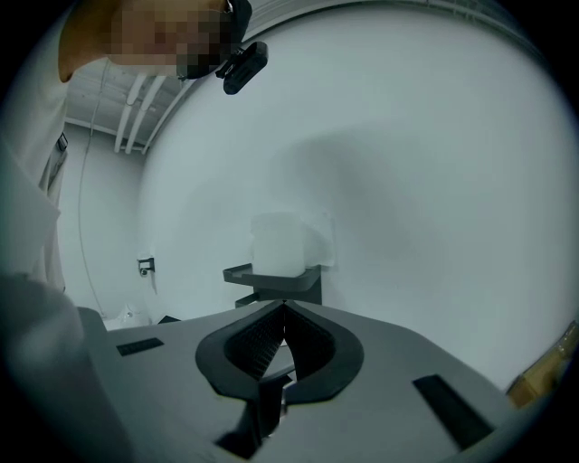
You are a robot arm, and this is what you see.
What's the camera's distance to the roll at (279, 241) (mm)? 211
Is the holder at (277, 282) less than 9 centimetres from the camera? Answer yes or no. No
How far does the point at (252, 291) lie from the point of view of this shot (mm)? 312
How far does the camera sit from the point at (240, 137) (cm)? 35.7
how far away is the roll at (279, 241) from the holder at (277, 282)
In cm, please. 6.2
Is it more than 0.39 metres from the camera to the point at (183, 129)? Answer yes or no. Yes
